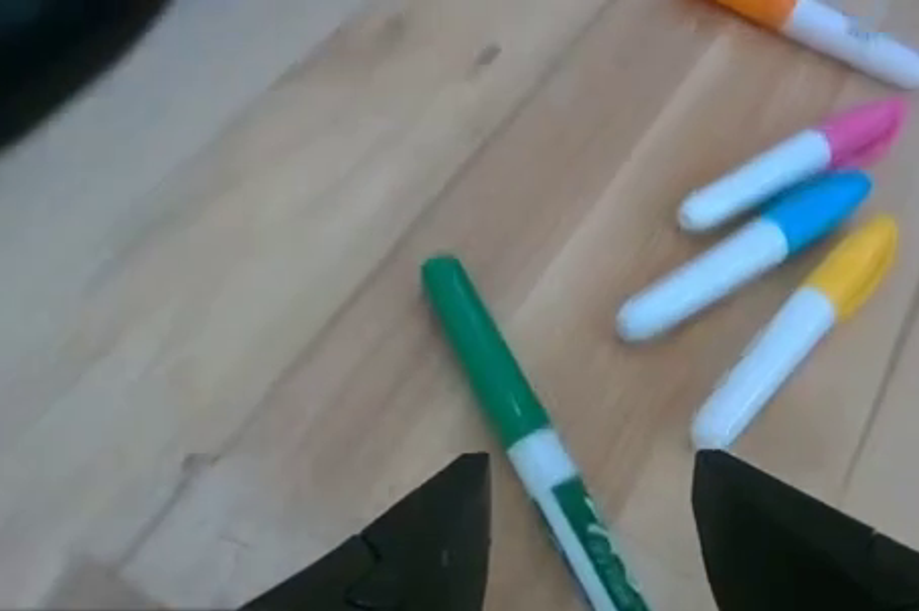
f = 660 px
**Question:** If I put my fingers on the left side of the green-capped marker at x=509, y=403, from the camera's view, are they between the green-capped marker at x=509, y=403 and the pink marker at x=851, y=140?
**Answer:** no

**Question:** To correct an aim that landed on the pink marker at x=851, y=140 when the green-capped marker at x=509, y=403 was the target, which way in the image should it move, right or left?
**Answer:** left

